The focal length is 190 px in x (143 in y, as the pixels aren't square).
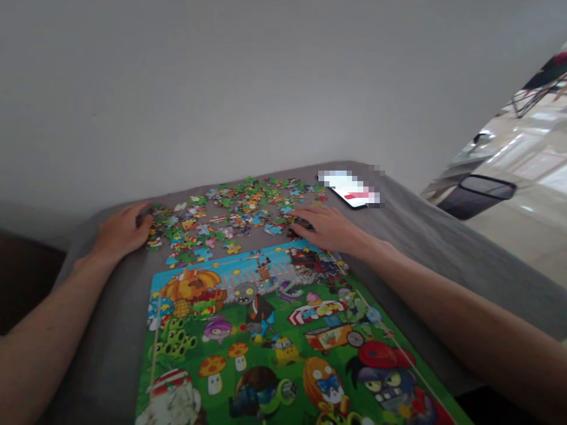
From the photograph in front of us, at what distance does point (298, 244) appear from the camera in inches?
13.09

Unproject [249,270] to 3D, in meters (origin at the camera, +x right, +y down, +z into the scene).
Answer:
(-0.054, 0.121, 0.294)

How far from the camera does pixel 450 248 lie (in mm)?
327

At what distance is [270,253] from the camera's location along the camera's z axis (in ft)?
1.046

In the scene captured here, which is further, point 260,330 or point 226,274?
point 226,274

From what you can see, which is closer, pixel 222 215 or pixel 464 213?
pixel 222 215

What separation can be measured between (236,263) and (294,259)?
0.095m

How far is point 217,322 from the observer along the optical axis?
0.771 ft

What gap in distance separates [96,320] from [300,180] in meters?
0.477

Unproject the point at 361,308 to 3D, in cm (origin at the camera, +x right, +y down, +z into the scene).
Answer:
(10.0, 16.7, 25.5)

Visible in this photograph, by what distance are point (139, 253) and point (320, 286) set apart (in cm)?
30.7

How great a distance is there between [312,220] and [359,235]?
72 mm

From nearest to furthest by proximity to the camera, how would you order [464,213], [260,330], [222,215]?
[260,330] < [222,215] < [464,213]

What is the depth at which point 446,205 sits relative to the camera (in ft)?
3.711

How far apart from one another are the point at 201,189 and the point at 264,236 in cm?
22.6

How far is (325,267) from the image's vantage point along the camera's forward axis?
0.301 metres

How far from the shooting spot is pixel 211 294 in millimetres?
263

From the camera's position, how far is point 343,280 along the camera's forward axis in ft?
0.927

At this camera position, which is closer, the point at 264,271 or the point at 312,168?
the point at 264,271

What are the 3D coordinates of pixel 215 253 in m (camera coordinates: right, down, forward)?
(-0.118, 0.095, 0.318)

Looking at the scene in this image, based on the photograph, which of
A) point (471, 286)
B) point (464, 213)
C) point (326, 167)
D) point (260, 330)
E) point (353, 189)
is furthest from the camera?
point (464, 213)

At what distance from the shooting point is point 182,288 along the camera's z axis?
10.46 inches

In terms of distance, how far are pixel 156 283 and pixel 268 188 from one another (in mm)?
323
